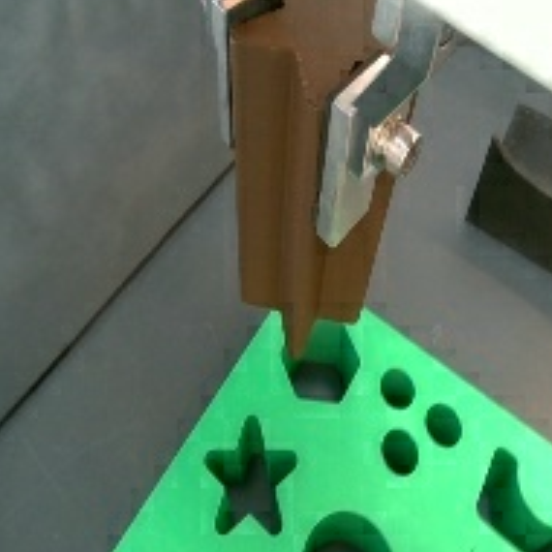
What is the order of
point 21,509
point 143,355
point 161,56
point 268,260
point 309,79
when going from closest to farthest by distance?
point 309,79
point 268,260
point 21,509
point 143,355
point 161,56

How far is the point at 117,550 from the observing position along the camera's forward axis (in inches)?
10.12

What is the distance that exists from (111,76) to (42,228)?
11.6cm

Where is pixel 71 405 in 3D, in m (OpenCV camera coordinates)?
(-0.160, 0.076, 0.352)

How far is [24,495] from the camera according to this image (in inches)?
12.65

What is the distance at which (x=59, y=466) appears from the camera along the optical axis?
330 millimetres

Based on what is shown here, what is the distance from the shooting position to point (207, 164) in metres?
0.445

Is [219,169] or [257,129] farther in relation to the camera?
[219,169]

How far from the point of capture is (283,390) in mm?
300

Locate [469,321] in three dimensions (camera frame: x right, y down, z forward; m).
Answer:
(0.159, 0.028, 0.379)

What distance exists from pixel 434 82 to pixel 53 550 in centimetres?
50.2

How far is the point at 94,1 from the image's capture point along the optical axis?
0.383 m

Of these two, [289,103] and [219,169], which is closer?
[289,103]

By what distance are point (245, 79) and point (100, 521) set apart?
0.274 metres

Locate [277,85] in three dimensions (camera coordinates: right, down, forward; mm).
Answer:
(0, -41, 131)

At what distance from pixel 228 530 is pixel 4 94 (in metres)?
0.297

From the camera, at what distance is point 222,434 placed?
287 mm

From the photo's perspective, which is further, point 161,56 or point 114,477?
point 161,56

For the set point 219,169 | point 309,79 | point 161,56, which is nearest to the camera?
point 309,79

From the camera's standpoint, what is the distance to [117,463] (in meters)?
0.331

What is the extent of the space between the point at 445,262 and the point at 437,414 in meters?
0.137

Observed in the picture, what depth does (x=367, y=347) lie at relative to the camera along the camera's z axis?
313 mm

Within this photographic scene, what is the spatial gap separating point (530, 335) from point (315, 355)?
17.6cm
